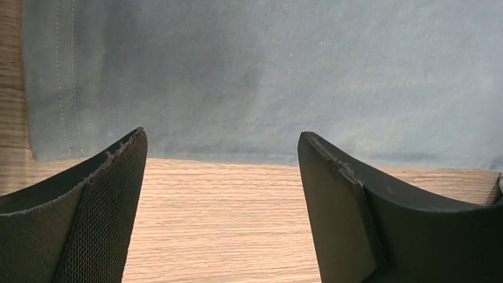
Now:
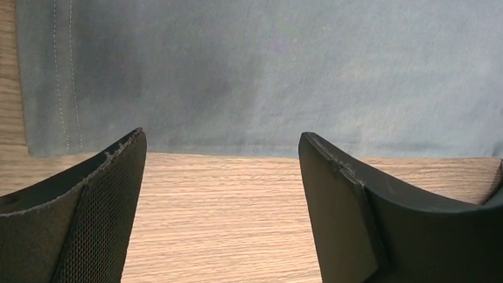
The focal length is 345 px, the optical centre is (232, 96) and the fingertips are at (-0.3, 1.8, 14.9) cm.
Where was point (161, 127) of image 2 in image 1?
[158, 135]
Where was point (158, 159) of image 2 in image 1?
[154, 163]
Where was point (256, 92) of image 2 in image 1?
[251, 104]
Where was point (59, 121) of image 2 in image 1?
[60, 129]
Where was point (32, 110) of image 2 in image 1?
[36, 119]
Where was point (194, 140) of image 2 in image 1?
[189, 147]
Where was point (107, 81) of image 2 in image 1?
[106, 92]
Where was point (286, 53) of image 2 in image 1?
[282, 66]
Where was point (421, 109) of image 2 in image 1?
[418, 121]
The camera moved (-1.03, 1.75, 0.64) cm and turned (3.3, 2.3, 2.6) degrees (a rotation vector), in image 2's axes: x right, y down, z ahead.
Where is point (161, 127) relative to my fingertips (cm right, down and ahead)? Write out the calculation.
Match in image 1: (158, 135)
Lens distortion: small
With the camera's turn undone = (158, 135) rotated by (-3.3, -2.3, -2.6) degrees = (145, 159)
Shift in y = 159 - 127 = 32 px
Pixels from centre = 159 - 96 = 63 px
Depth = (focal length · move down - pixels from centre · move ahead) / shift = (345 · 1.75 - 63 · 0.64) / 32 = (603.75 - 40.32) / 32 = 563.43 / 32 = 17.6 cm
Right of the camera = (x - centre x) · depth / focal length = (161 - 232) · 17.6 / 345 = -3.6 cm
Down from the camera = (y - centre y) · depth / focal length = (127 - 96) · 17.6 / 345 = 1.6 cm
From the fingertips = (right, down, depth) - fingertips = (-3.6, 1.6, 17.6) - (-0.3, 1.8, 14.9) = (-3.3, -0.2, 2.7) cm
Would closing now pinch that exact spot? no
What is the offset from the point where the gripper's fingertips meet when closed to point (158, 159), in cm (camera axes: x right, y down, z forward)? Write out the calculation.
Match in image 1: (154, 163)
Lens distortion: small
With the camera's turn undone = (154, 163) rotated by (-3.3, -2.3, -2.6) degrees = (142, 189)
Shift in y = 189 - 159 = 30 px
Pixels from centre = 189 - 96 = 93 px
Depth = (focal length · move down - pixels from centre · move ahead) / shift = (345 · 1.75 - 93 · 0.64) / 30 = (603.75 - 59.52) / 30 = 544.23 / 30 = 18.1 cm
Right of the camera = (x - centre x) · depth / focal length = (158 - 232) · 18.1 / 345 = -3.9 cm
Down from the camera = (y - centre y) · depth / focal length = (159 - 96) · 18.1 / 345 = 3.3 cm
From the fingertips = (right, down, depth) - fingertips = (-3.9, 3.3, 18.1) - (-0.3, 1.8, 14.9) = (-3.6, 1.5, 3.2) cm
Would closing now pinch that exact spot? no
